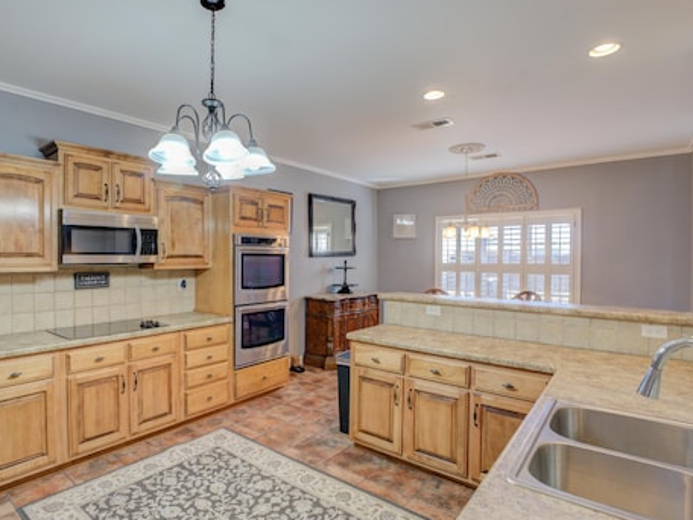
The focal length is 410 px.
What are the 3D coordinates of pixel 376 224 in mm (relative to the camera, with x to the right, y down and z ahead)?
(469, -625, 7354)

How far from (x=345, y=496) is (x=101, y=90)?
3.19m

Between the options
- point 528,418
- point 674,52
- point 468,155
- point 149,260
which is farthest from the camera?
point 468,155

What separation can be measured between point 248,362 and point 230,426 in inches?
25.4

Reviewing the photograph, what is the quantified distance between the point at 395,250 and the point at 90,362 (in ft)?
17.3

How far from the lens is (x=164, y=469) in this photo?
2.66 metres

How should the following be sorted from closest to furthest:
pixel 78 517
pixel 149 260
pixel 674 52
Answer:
1. pixel 78 517
2. pixel 674 52
3. pixel 149 260

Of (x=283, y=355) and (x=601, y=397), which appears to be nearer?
(x=601, y=397)

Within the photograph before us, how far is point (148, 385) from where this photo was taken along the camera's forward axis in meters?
3.03

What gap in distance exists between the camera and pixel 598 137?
4.58 metres

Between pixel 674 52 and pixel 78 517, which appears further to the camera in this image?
pixel 674 52

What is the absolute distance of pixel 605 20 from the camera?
7.47 feet

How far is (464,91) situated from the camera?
10.3ft

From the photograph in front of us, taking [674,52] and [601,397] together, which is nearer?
[601,397]

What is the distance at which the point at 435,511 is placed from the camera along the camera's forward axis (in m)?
2.40

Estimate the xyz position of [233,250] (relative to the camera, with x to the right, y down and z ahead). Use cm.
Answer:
(-105, -9, 370)

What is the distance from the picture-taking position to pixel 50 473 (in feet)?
8.24

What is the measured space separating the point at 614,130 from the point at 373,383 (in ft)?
11.4

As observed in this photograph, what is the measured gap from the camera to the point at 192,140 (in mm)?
3902

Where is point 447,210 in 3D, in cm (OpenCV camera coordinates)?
(153, -77, 672)

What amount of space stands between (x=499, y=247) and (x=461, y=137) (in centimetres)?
246

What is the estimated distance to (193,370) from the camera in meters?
3.38

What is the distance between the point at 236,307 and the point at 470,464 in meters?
2.24
